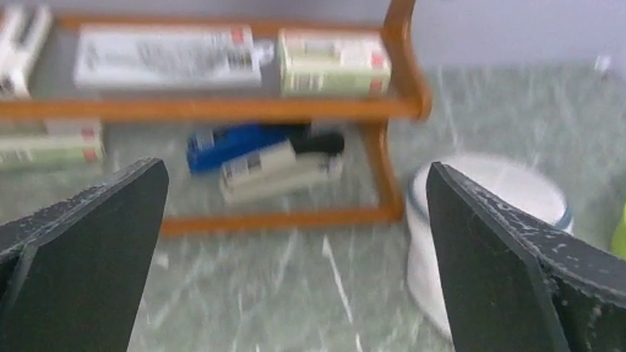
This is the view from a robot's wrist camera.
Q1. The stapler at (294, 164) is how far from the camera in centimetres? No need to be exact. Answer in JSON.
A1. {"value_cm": 60}

